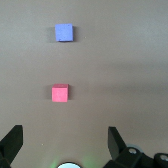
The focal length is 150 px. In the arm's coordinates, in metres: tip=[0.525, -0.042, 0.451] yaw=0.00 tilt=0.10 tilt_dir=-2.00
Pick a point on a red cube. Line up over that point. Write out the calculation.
Red cube: pixel (59, 93)
Going straight down, the gripper lands at: (76, 75)
Offset right in the picture: about -0.066 m
Offset up in the picture: about -0.061 m
Picture right, in the arm's axes = (cos(yaw), sin(yaw)) = (cos(0.00), sin(0.00)) = (1.000, 0.000)
Picture up, in the arm's axes = (-sin(yaw), cos(yaw)) = (0.000, 1.000)
Move = offset right * picture right + offset up * picture up = -0.066 * (1.000, 0.000) + (-0.061) * (0.000, 1.000) = (-0.066, -0.061) m
Goal = tip + move = (0.525, -0.042) + (-0.066, -0.061) = (0.459, -0.103) m
Length of the move = sqrt((-0.066)^2 + (-0.061)^2) = 0.090 m
Lined up to begin with (within 0.02 m)? 0.090 >= 0.02, so no
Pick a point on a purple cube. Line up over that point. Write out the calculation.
Purple cube: pixel (64, 32)
Going straight down, the gripper lands at: (76, 75)
Offset right in the picture: about -0.039 m
Offset up in the picture: about 0.166 m
Picture right, in the arm's axes = (cos(yaw), sin(yaw)) = (cos(0.00), sin(0.00)) = (1.000, 0.000)
Picture up, in the arm's axes = (-sin(yaw), cos(yaw)) = (0.000, 1.000)
Move = offset right * picture right + offset up * picture up = -0.039 * (1.000, 0.000) + 0.166 * (0.000, 1.000) = (-0.039, 0.166) m
Goal = tip + move = (0.525, -0.042) + (-0.039, 0.166) = (0.486, 0.124) m
Length of the move = sqrt((-0.039)^2 + 0.166^2) = 0.171 m
Lined up to begin with (within 0.02 m)? 0.171 >= 0.02, so no
